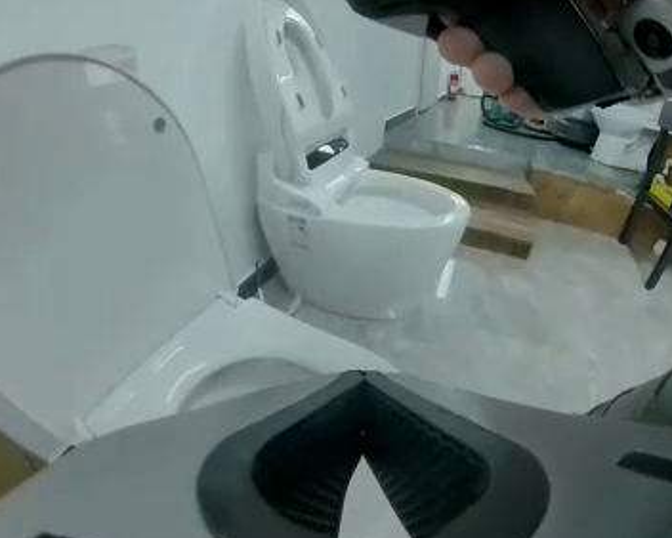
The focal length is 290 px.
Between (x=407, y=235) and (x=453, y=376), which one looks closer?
(x=407, y=235)

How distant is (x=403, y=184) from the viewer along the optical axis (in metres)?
0.976

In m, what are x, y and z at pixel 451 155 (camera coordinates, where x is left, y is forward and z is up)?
(-0.786, 1.760, 0.766)

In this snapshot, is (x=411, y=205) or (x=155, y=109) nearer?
(x=155, y=109)

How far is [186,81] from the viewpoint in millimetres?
585

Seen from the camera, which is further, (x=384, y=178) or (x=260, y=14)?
(x=384, y=178)

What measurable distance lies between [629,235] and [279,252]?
2.012m

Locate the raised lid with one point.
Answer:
(56, 224)

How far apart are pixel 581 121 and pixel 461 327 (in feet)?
7.438

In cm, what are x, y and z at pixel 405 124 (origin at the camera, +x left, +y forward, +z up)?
(-59.9, 224.8, 124.9)

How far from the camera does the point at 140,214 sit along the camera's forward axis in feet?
1.099

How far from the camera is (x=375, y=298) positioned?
929mm

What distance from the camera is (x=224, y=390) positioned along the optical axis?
0.445 meters

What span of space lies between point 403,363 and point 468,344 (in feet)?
0.784

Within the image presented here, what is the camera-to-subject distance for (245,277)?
1.055m

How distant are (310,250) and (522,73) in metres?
0.796

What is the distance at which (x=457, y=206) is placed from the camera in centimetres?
80.1

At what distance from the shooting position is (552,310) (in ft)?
3.245
